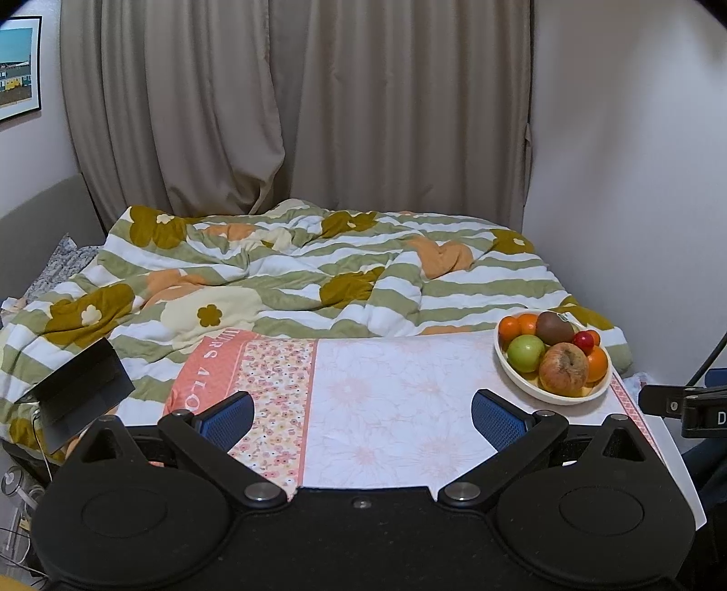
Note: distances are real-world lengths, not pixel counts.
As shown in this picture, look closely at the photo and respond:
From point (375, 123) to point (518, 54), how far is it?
736 mm

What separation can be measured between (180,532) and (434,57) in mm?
1569

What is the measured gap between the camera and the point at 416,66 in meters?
1.114

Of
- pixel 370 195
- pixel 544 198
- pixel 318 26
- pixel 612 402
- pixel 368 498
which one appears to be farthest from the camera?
pixel 370 195

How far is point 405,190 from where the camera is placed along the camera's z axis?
4.836ft

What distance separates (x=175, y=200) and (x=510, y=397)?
150.2cm

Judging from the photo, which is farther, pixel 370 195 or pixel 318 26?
pixel 370 195

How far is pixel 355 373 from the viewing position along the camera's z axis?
0.458 metres

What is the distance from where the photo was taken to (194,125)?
110.8cm

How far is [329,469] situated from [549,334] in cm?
33.6

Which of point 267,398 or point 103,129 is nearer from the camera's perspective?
point 267,398

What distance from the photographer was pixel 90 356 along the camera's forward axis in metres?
0.599

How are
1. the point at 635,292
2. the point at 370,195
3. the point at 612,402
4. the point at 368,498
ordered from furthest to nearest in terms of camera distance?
1. the point at 370,195
2. the point at 635,292
3. the point at 612,402
4. the point at 368,498

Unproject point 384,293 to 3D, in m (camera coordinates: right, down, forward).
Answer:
(0.055, -0.058, 0.849)

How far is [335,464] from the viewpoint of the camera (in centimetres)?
34.7

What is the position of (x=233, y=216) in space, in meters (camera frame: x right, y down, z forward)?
(-0.563, -0.437, 1.361)

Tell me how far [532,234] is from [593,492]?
1556mm

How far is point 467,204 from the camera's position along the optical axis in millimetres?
1577

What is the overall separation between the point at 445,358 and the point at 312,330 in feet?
1.328

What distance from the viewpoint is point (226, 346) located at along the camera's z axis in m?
0.490

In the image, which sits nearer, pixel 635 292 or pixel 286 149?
pixel 635 292

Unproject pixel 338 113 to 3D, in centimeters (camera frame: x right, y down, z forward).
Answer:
(-10.5, -87.2, 126.6)

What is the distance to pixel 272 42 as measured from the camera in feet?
3.342
